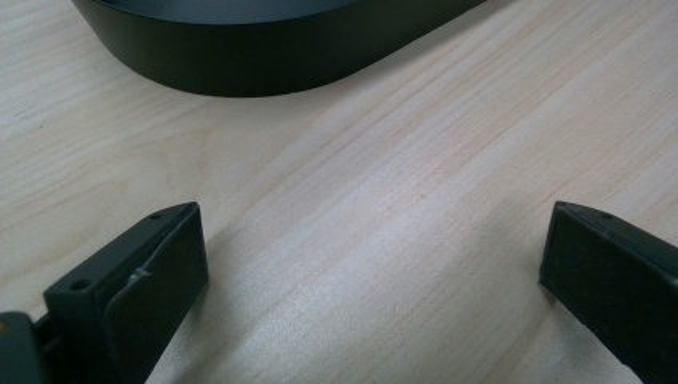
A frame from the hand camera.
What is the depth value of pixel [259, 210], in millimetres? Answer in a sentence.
The estimated depth of pixel [259, 210] from the camera is 110 millimetres.
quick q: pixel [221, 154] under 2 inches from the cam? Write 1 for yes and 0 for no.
0
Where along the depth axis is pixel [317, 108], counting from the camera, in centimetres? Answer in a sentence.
Pixel [317, 108] lies at roughly 12.7 centimetres from the camera.
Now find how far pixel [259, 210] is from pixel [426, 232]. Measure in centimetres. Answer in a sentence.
Measured point to point, pixel [426, 232] and pixel [259, 210] are 5.2 centimetres apart.
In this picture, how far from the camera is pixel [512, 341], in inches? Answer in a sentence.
The distance between the lens and pixel [512, 341] is 3.7 inches.
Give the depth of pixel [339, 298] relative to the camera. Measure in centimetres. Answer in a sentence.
Pixel [339, 298] is at a depth of 9.8 centimetres.
